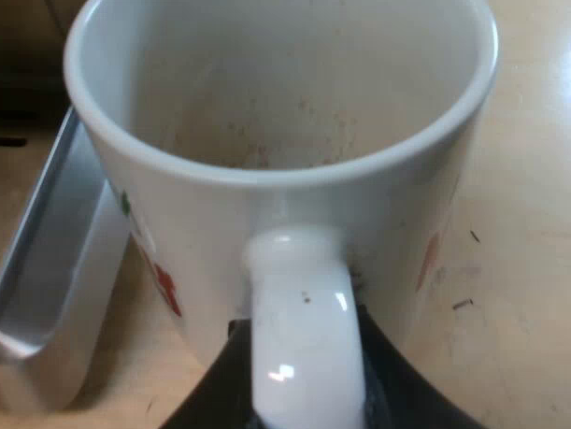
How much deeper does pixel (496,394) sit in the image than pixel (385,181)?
0.139 m
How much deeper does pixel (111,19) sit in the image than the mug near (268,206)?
0.029 m
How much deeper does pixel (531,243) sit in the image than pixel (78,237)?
0.049 m
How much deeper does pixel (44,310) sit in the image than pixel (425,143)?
0.110 m
